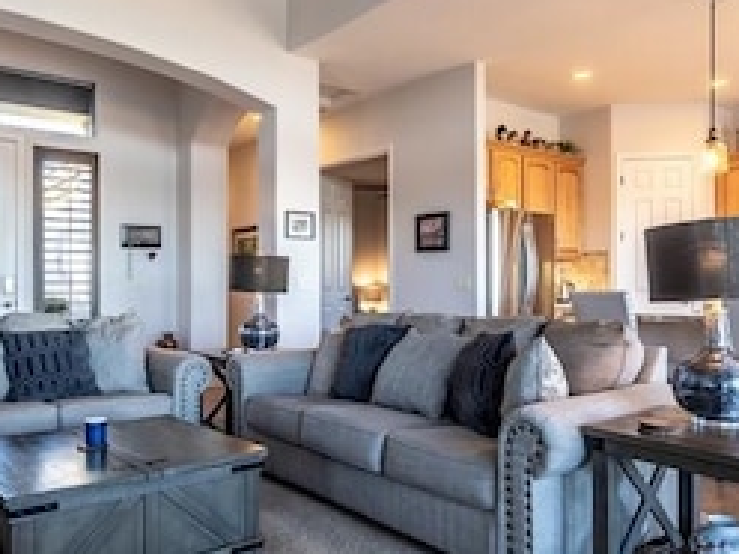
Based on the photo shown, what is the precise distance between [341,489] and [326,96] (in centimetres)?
439

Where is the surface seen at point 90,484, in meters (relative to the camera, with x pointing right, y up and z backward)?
(-0.88, -0.65, -2.19)

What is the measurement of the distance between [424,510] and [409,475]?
146 mm

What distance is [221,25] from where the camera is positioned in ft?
16.3

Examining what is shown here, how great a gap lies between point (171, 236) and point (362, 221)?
225 cm

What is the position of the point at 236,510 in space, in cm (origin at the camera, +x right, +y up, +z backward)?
(-49, -86, -257)

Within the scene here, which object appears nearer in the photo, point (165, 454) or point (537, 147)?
point (165, 454)

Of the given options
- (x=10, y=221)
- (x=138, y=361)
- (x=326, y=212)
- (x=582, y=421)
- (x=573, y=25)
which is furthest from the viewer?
(x=326, y=212)

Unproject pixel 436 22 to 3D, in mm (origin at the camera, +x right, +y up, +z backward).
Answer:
(434, 1693, -4721)

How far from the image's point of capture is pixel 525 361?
2.66 metres

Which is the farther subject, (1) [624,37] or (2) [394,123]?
(2) [394,123]

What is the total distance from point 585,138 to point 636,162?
0.60m

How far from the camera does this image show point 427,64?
560 cm

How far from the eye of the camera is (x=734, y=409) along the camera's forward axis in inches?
85.0

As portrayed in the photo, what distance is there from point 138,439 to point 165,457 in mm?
335

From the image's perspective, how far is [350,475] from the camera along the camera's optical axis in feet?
10.1

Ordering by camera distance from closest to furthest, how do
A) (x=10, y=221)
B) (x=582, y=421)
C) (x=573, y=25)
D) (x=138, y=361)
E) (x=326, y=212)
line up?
(x=582, y=421)
(x=138, y=361)
(x=573, y=25)
(x=10, y=221)
(x=326, y=212)

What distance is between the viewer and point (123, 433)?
9.40 feet

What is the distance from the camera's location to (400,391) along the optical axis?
3323 mm

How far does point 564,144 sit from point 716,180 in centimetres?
146

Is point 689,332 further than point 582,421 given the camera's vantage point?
Yes

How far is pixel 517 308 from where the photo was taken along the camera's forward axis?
241 inches

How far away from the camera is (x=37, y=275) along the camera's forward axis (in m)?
6.17
